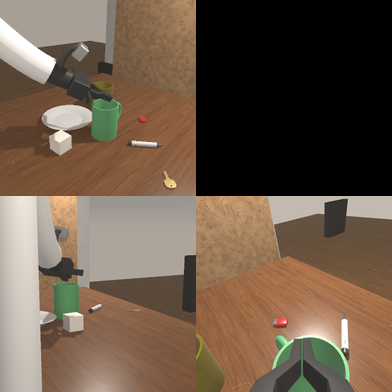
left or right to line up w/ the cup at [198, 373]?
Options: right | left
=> left
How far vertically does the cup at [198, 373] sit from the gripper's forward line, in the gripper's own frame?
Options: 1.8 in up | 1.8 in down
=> 1.8 in down
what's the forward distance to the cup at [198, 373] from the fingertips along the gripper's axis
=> 0.7 in
